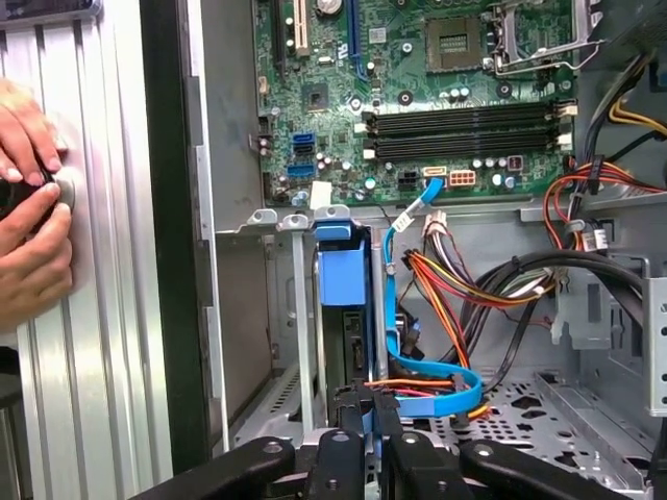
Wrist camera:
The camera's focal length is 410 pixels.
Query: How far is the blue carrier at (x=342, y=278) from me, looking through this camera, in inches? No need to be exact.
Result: 8 in.
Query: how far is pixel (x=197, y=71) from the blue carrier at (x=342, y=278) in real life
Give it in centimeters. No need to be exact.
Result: 12 cm.
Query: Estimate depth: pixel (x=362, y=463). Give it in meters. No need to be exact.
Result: 0.10 m.
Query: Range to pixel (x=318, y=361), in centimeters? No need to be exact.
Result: 21 cm.
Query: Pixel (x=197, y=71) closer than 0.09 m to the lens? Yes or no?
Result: No.
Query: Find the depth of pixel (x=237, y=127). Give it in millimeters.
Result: 297 mm.
